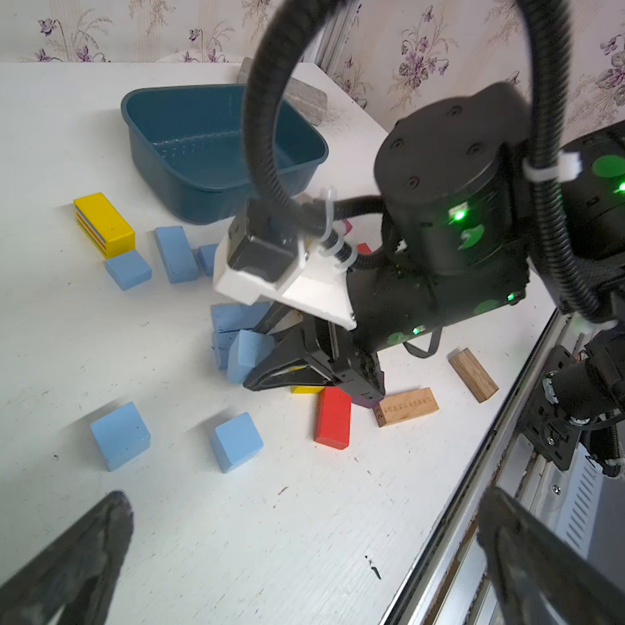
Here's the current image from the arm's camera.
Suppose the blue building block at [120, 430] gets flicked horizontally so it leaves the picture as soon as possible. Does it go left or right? Left.
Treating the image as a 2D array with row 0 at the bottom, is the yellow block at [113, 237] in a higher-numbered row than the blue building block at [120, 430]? Yes.
